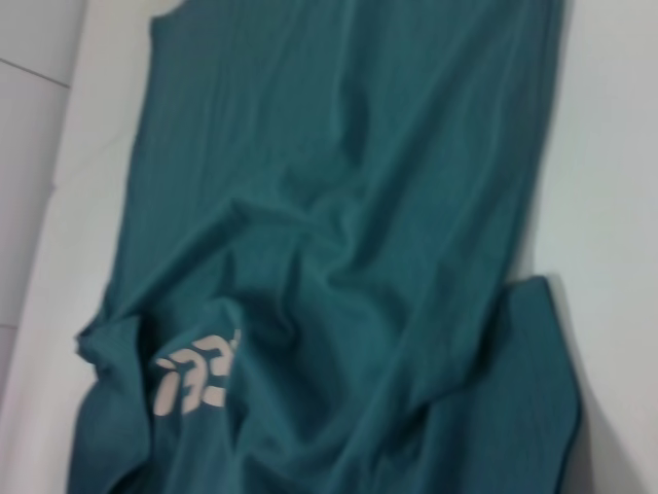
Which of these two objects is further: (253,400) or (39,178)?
(39,178)

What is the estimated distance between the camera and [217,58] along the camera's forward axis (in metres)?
0.576

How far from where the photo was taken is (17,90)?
99.4 centimetres

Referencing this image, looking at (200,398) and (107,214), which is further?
(107,214)

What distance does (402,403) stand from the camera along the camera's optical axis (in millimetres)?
281

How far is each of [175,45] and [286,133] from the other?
285 mm

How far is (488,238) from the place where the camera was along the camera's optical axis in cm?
28.1

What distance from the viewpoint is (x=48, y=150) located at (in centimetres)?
101.1

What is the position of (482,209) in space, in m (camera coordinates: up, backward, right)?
(0.019, -0.288, 0.068)

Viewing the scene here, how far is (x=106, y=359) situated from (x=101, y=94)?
0.480 m

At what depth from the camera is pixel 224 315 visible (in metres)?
0.408

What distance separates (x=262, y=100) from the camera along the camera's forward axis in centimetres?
49.2

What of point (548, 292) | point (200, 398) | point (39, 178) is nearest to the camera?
point (548, 292)

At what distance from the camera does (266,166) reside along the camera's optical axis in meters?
0.460

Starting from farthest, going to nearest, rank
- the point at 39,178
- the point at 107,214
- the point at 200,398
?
1. the point at 39,178
2. the point at 107,214
3. the point at 200,398

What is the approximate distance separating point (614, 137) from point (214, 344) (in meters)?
0.286

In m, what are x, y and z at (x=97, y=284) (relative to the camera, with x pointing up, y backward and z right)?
(-0.038, -0.697, -0.265)

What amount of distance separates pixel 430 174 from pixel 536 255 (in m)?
0.076

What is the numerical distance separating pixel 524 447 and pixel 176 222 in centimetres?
39.4

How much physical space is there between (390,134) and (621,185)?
0.469 feet

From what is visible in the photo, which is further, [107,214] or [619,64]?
[107,214]

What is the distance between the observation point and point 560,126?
0.275 meters

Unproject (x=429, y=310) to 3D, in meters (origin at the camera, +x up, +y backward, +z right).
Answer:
(-0.028, -0.288, 0.043)
